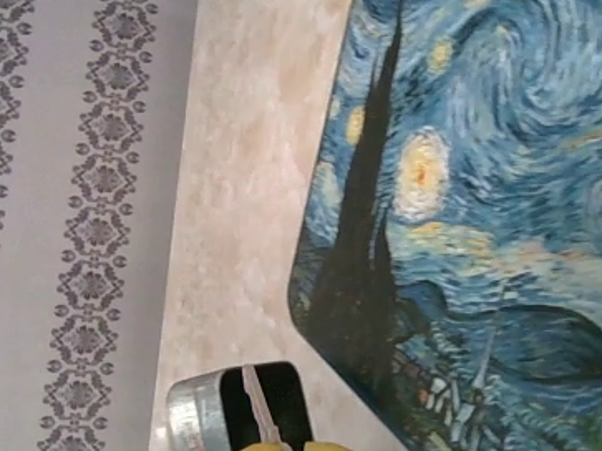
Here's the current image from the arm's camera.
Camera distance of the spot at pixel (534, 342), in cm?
12 centimeters.
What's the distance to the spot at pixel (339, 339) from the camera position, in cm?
19 centimeters.
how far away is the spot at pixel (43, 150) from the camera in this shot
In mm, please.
704 millimeters.
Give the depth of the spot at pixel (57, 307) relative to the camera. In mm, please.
699 millimeters.
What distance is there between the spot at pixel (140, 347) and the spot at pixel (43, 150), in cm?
24 centimeters.
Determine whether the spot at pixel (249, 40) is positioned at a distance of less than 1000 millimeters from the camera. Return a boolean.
True
